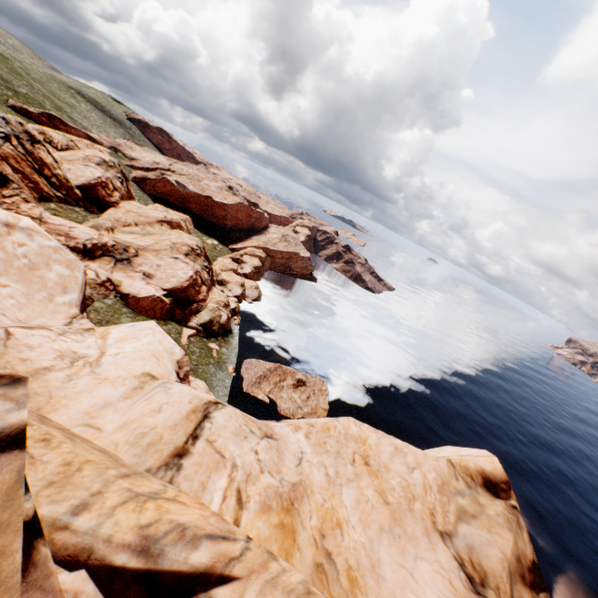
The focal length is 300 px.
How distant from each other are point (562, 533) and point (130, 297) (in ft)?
222

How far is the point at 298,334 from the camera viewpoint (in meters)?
58.5

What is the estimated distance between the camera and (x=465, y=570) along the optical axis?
9.41m

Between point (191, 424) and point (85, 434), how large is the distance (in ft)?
8.49

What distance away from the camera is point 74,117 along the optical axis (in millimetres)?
72312

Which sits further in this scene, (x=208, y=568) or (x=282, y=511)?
(x=282, y=511)

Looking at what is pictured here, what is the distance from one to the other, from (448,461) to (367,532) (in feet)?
20.3

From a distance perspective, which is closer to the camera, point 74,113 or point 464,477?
point 464,477

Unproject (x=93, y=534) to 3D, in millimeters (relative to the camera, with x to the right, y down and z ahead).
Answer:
(-3148, 3622, 4590)

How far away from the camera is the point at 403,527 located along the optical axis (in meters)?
9.43

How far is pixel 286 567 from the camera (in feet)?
16.7

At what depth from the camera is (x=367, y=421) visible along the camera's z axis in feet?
148

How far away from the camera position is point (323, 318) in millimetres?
70438

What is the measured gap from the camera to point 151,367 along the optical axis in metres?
11.9

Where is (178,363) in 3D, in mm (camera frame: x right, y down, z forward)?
(-5876, 3178, 14633)

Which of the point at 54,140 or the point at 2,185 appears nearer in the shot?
the point at 2,185

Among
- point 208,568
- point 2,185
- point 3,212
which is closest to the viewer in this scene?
point 208,568

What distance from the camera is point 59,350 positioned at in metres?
10.5

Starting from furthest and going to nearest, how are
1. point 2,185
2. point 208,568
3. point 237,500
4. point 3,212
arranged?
1. point 2,185
2. point 3,212
3. point 237,500
4. point 208,568

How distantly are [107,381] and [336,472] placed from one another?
8.51m

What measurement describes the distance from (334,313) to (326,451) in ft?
213

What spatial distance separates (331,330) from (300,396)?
2656 centimetres

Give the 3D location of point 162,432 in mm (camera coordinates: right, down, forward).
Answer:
(-3493, 3397, 7629)
